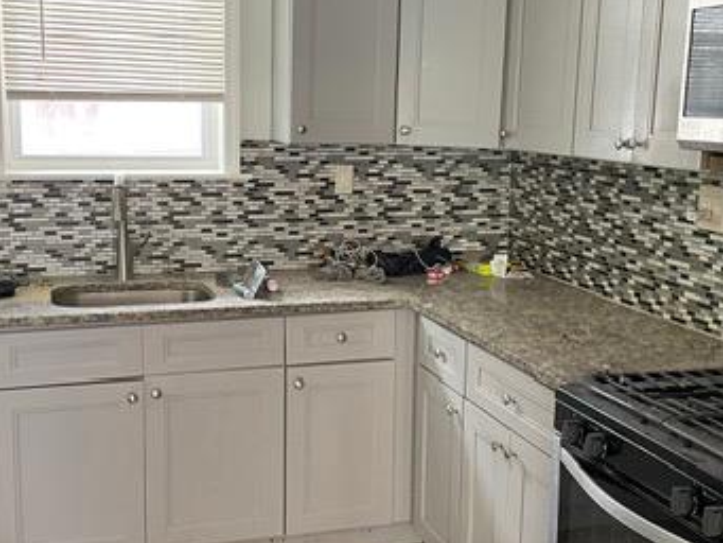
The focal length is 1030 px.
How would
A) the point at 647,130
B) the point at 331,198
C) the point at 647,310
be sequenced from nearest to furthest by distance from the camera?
the point at 647,130
the point at 647,310
the point at 331,198

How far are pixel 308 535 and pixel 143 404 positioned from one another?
2.43 ft

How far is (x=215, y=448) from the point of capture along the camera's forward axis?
3.24 m

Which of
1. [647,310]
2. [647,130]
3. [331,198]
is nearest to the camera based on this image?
[647,130]

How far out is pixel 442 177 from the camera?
3.96 metres

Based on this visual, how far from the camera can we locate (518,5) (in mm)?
3378

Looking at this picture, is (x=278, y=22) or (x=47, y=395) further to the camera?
(x=278, y=22)

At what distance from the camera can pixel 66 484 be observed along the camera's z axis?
10.1ft

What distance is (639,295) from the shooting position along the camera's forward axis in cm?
321

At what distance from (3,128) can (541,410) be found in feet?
6.70

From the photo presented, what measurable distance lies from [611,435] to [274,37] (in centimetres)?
214

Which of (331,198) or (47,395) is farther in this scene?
(331,198)

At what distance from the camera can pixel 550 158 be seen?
3.74m

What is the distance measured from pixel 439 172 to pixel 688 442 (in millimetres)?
2182

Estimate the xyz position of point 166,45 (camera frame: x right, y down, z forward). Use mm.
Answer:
(-681, -787, 3592)

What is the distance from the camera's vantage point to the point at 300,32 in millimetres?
3476

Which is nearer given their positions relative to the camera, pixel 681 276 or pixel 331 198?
pixel 681 276

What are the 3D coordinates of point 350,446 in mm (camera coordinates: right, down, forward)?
(-36, 575, 3380)

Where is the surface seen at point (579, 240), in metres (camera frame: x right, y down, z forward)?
(0.74, -0.10, 3.54)

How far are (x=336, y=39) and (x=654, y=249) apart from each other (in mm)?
1261

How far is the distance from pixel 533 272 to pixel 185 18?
1.55m

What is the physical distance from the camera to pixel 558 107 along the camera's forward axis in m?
3.15

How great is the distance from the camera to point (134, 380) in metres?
3.12
